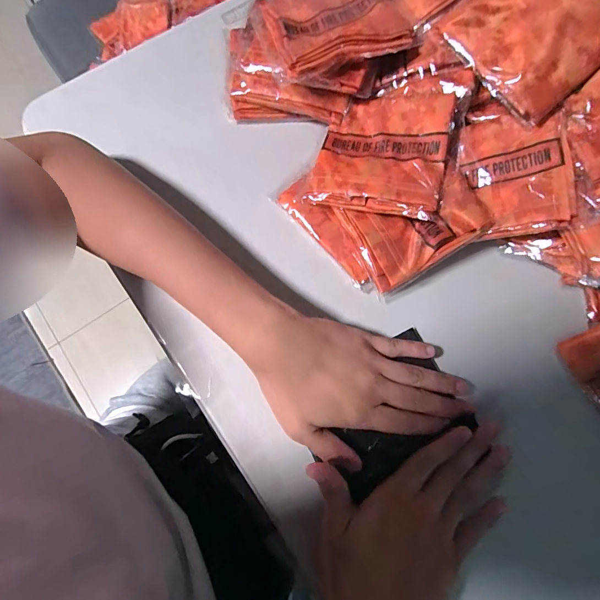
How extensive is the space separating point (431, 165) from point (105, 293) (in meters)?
1.06

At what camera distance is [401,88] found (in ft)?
1.15

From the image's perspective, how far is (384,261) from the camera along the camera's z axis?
33.1 cm

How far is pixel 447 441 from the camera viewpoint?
11.45 inches

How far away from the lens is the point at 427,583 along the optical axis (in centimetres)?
23.6

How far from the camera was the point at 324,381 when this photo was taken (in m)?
0.27

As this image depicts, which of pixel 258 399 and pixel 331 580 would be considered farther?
pixel 258 399

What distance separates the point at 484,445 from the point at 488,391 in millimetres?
58

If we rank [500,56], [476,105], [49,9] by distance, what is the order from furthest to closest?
1. [49,9]
2. [476,105]
3. [500,56]

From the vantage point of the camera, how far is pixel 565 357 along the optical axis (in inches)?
13.05

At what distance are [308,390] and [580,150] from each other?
309 millimetres

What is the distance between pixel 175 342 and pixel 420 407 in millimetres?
220

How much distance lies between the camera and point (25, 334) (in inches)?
41.29

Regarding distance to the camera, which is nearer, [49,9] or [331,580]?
[331,580]

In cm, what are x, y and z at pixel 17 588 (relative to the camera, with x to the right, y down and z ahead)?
(-15.6, 15.9, 19.7)

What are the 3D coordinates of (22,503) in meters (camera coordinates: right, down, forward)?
(-0.173, 0.127, 0.222)

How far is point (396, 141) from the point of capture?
34.7 centimetres

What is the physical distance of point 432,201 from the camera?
1.051 feet

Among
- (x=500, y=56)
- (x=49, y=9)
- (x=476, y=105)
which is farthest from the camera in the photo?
(x=49, y=9)

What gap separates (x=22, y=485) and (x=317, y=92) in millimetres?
403

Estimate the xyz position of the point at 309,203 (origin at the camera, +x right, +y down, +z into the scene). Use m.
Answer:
(0.009, -0.094, 0.348)

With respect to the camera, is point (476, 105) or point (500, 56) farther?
point (476, 105)

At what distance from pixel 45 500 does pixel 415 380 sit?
11.11 inches
